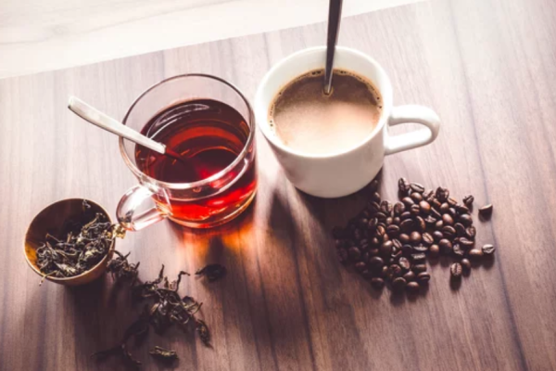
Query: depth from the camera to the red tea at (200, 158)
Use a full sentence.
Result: By my estimate, the red tea at (200, 158) is 61.8 centimetres from the camera.
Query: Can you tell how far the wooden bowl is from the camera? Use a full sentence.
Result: The distance between the lens and the wooden bowl is 61.4 centimetres.
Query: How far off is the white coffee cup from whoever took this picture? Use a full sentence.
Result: By my estimate, the white coffee cup is 56.3 centimetres from the camera.
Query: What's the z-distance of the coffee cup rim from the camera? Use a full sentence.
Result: The camera is separated from the coffee cup rim by 59.2 centimetres.
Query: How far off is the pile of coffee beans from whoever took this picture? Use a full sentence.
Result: The camera depth at the pile of coffee beans is 60.5 centimetres.
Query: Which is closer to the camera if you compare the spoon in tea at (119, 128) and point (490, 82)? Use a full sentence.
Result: Between the spoon in tea at (119, 128) and point (490, 82), the one closer to the camera is the spoon in tea at (119, 128).
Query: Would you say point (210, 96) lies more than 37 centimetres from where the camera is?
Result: Yes
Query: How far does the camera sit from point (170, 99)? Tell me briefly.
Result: Point (170, 99) lies at roughly 61.3 centimetres from the camera.
